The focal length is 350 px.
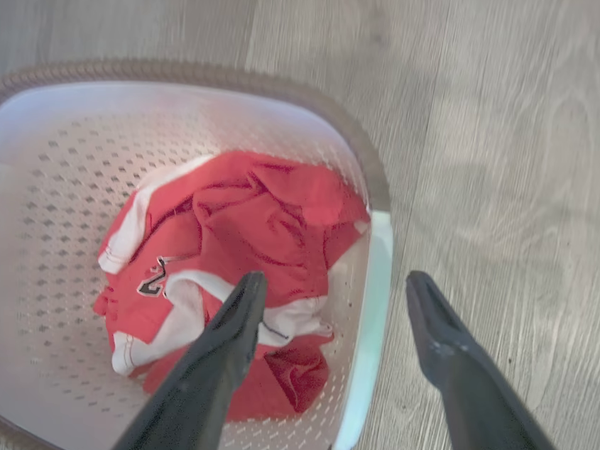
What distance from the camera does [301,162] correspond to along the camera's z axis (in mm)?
254

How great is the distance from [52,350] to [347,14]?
15.11 inches

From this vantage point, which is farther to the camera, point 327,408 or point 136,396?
point 136,396

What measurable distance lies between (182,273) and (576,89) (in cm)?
33.8

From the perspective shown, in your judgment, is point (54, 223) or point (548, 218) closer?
point (548, 218)

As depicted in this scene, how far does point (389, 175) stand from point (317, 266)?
0.338 feet

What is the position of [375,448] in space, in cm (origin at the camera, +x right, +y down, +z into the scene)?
(6.5, 19.2, 29.5)

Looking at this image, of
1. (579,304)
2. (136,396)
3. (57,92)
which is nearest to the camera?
(57,92)

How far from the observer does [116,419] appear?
0.27m

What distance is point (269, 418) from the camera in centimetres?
25.7

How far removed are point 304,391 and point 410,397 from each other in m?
0.09

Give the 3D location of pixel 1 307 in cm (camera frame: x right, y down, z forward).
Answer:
(-22.2, 6.2, 27.4)

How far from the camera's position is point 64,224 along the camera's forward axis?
298mm

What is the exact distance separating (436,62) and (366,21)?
0.247ft

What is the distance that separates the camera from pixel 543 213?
26.3 centimetres

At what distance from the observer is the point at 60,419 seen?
10.07 inches

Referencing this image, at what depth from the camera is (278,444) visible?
0.23 meters

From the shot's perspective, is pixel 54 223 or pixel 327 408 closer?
pixel 327 408

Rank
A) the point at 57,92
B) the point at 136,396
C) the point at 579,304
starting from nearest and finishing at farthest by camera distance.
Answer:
the point at 57,92 → the point at 579,304 → the point at 136,396

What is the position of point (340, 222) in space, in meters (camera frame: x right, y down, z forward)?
(0.029, -0.002, 0.251)

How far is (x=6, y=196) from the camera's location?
26.0 centimetres

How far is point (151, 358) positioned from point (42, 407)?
0.250 feet

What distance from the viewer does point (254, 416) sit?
0.26 m
